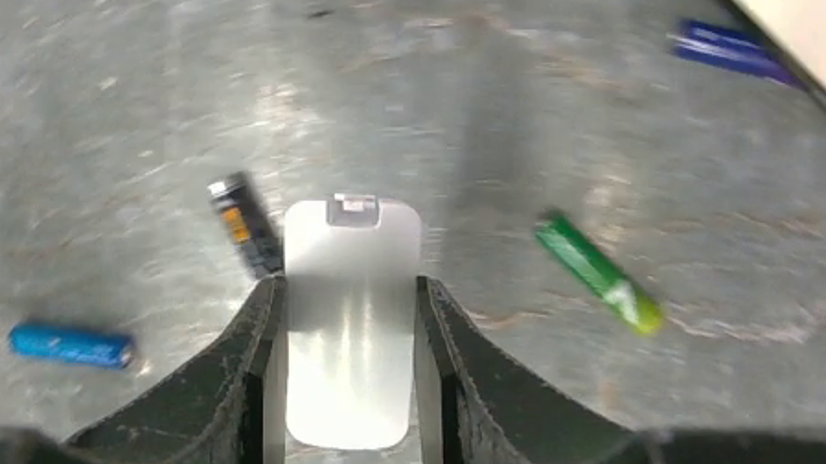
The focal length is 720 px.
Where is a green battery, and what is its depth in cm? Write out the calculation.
Pixel: (576, 253)
Opposite edges: (541, 220), (657, 327)
Apparent size = √((657 - 541)² + (327 - 220)²) = 158 px
Real size ≈ 4.4 cm
Depth = focal length × real size / apparent size = 720 × 4.4 / 158 = 20.1 cm
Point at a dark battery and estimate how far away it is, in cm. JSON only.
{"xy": [232, 197], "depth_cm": 22.2}
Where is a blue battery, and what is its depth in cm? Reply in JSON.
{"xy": [41, 341], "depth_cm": 24.2}
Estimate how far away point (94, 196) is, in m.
0.240
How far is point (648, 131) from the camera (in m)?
0.202
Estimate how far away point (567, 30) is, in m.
0.202
